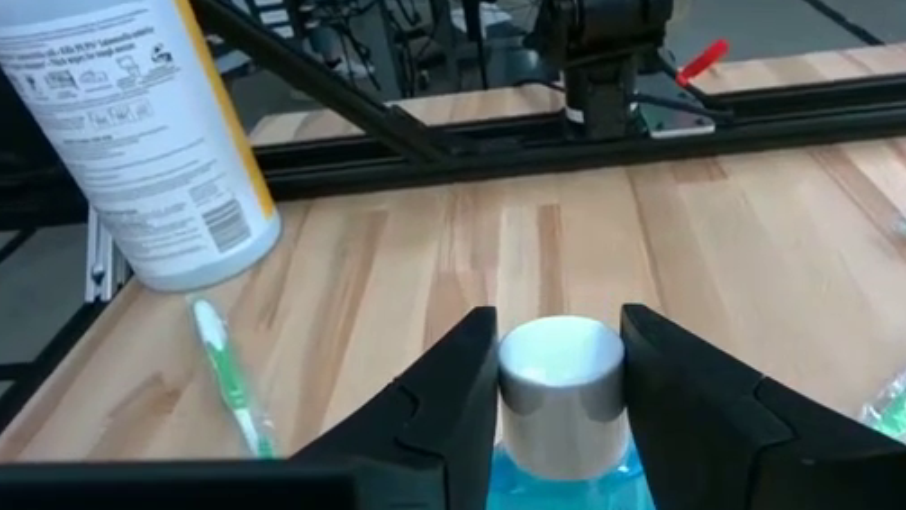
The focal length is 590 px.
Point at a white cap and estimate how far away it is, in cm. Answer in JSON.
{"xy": [562, 352], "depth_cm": 10.3}
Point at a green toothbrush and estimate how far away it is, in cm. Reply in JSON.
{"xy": [211, 323], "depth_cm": 35.8}
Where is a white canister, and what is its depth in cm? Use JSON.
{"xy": [74, 0], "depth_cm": 29.6}
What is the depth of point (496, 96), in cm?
60.3
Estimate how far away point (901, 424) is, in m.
0.251
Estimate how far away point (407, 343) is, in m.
0.337
